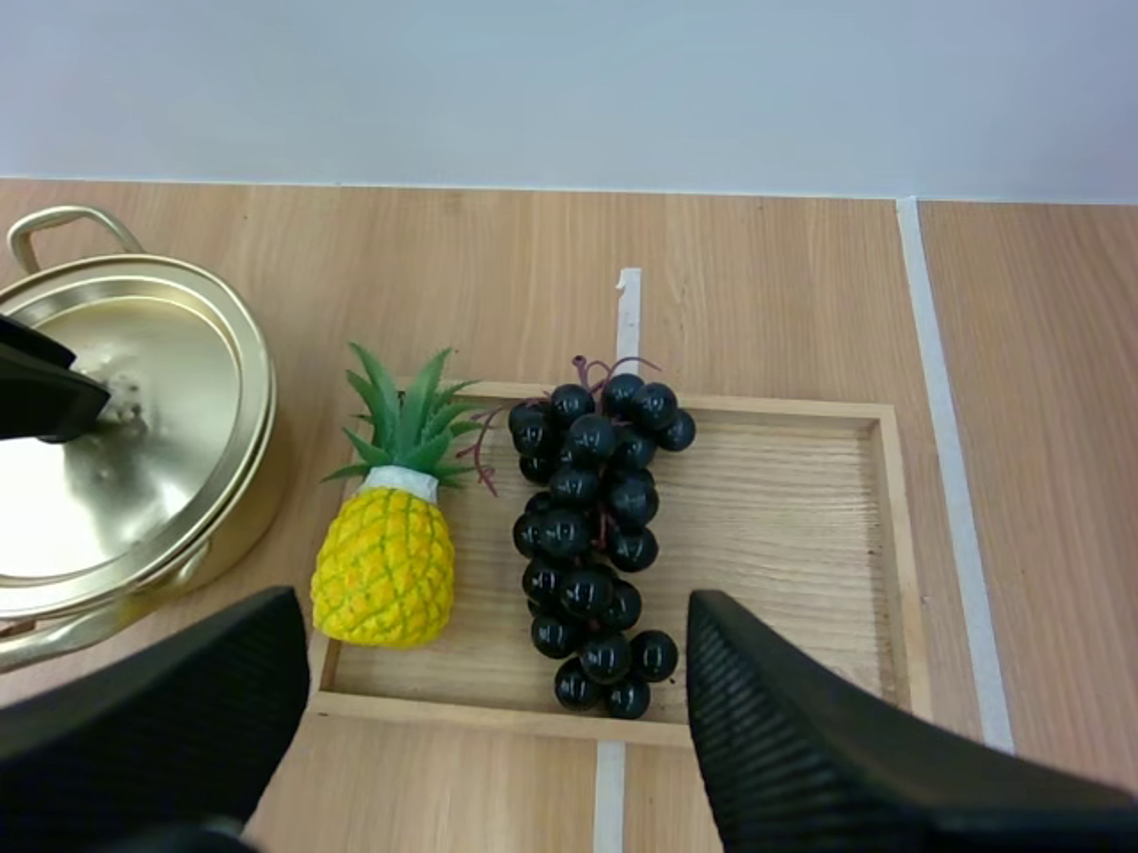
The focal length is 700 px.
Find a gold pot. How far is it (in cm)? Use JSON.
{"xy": [125, 516], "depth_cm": 27.4}
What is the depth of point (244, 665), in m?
0.097
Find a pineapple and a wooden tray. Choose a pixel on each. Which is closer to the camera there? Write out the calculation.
Pineapple: pixel (384, 564), depth ≈ 26.8 cm
Wooden tray: pixel (785, 510), depth ≈ 32.9 cm
Comparison: 26.8 < 32.9
Answer: pineapple
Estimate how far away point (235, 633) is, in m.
0.095
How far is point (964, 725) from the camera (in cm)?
29.4
